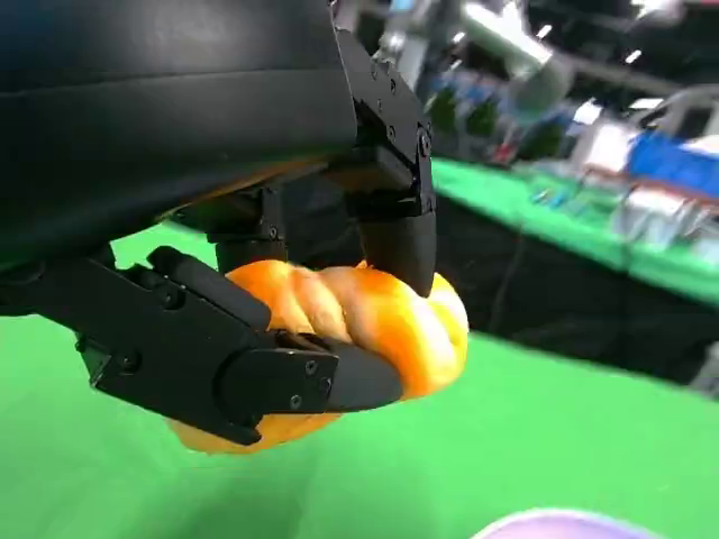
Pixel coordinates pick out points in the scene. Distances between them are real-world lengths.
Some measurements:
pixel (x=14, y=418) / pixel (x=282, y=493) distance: 14cm
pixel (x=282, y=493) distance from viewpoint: 22cm
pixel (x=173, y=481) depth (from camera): 21cm
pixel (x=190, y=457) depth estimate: 22cm
